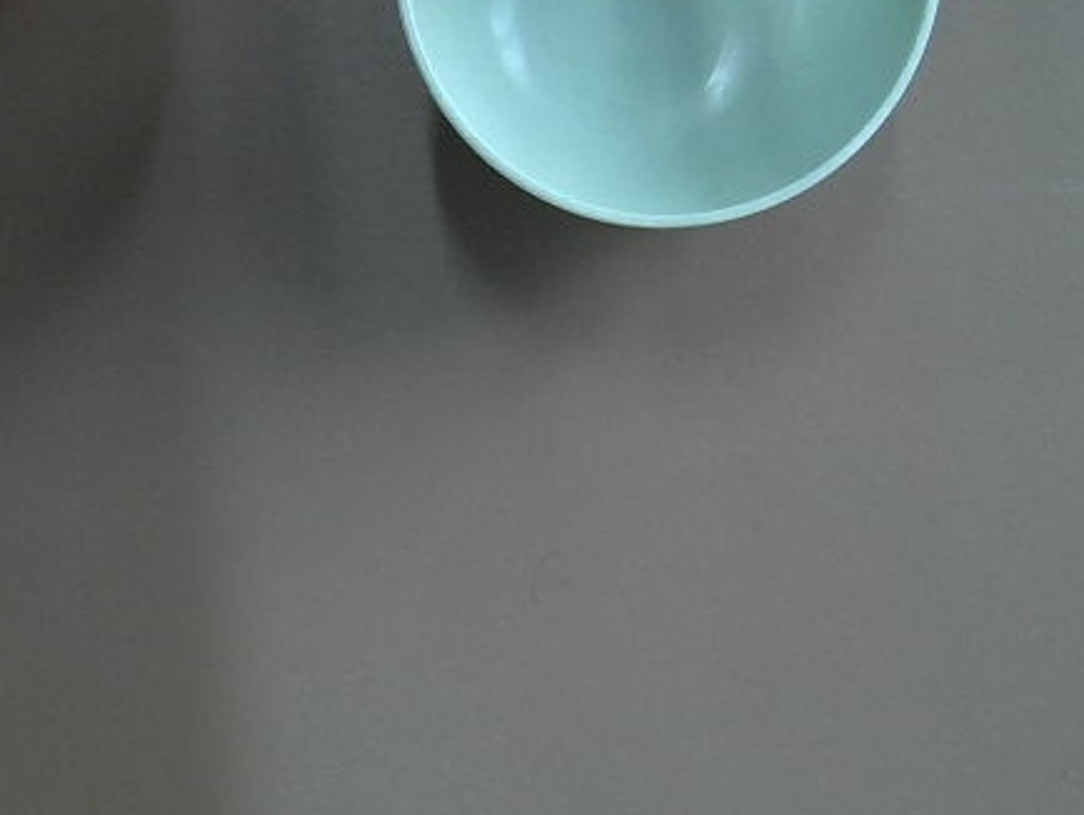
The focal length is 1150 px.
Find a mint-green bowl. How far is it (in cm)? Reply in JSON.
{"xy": [668, 36], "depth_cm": 33.7}
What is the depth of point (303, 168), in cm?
34.3
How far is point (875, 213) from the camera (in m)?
0.347
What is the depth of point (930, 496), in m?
0.352
